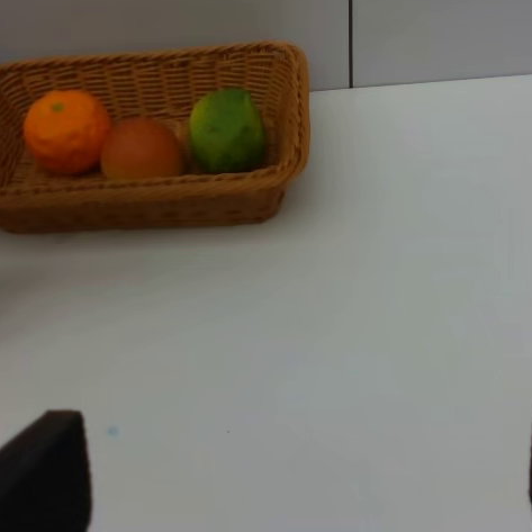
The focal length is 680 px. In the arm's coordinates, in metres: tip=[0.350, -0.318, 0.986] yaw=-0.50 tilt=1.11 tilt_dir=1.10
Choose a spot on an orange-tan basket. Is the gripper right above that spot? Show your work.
Orange-tan basket: pixel (131, 207)
Going straight down, the gripper lands: below the image
Gap right in the image ≈ -0.134 m
Gap up in the image ≈ 0.321 m
Image right, in the arm's axes = (cos(yaw), sin(yaw)) = (cos(-0.50), sin(-0.50)) = (0.878, -0.479)
Image up, in the arm's axes = (-sin(yaw), cos(yaw)) = (0.479, 0.878)
Move = gap right · image right + gap up · image up = -0.134 · (0.878, -0.479) + 0.321 · (0.479, 0.878) = (0.036, 0.346) m
Target = tip + move = (0.350, -0.318) + (0.036, 0.346) = (0.386, 0.028) m
Distance to move = √(0.036² + 0.346²) = 0.348 m
Lined up (within 0.02 m)? 0.348 ≥ 0.02, so no
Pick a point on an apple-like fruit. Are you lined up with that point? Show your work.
Apple-like fruit: pixel (143, 150)
Going straight down, the gripper lands: below the image
Gap right in the image ≈ -0.126 m
Gap up in the image ≈ 0.365 m
Image right, in the arm's axes = (cos(yaw), sin(yaw)) = (cos(-0.50), sin(-0.50)) = (0.878, -0.479)
Image up, in the arm's axes = (-sin(yaw), cos(yaw)) = (0.479, 0.878)
Move = gap right · image right + gap up · image up = -0.126 · (0.878, -0.479) + 0.365 · (0.479, 0.878) = (0.064, 0.381) m
Target = tip + move = (0.350, -0.318) + (0.064, 0.381) = (0.414, 0.063) m
Distance to move = √(0.064² + 0.381²) = 0.386 m
Lined up (within 0.02 m)? 0.386 ≥ 0.02, so no
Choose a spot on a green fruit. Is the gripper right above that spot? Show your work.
Green fruit: pixel (225, 129)
Going straight down, the gripper lands: below the image
Gap right in the image ≈ -0.061 m
Gap up in the image ≈ 0.373 m
Image right, in the arm's axes = (cos(yaw), sin(yaw)) = (cos(-0.50), sin(-0.50)) = (0.878, -0.479)
Image up, in the arm's axes = (-sin(yaw), cos(yaw)) = (0.479, 0.878)
Move = gap right · image right + gap up · image up = -0.061 · (0.878, -0.479) + 0.373 · (0.479, 0.878) = (0.125, 0.357) m
Target = tip + move = (0.350, -0.318) + (0.125, 0.357) = (0.475, 0.039) m
Distance to move = √(0.125² + 0.357²) = 0.378 m
Lined up (within 0.02 m)? 0.378 ≥ 0.02, so no
